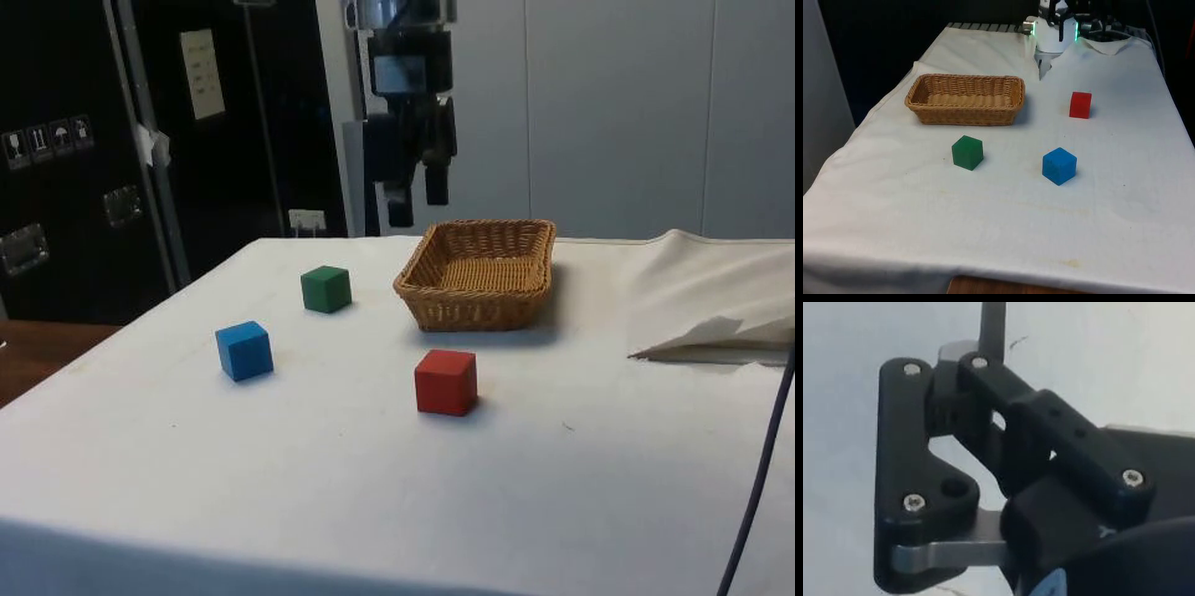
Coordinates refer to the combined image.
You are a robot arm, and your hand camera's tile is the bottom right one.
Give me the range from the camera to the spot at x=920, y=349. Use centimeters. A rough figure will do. The spot at x=920, y=349 appears at a camera distance of 51 cm.
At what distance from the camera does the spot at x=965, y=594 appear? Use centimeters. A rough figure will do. The spot at x=965, y=594 has a depth from the camera of 68 cm.
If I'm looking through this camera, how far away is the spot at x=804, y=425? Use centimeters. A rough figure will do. The depth of the spot at x=804, y=425 is 56 cm.
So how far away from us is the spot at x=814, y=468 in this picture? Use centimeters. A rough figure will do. From the viewpoint of this photo, the spot at x=814, y=468 is 59 cm away.
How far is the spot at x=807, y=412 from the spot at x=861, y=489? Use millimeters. The distance from the spot at x=807, y=412 to the spot at x=861, y=489 is 86 mm.
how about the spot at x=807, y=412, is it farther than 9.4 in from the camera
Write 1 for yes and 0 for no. 1
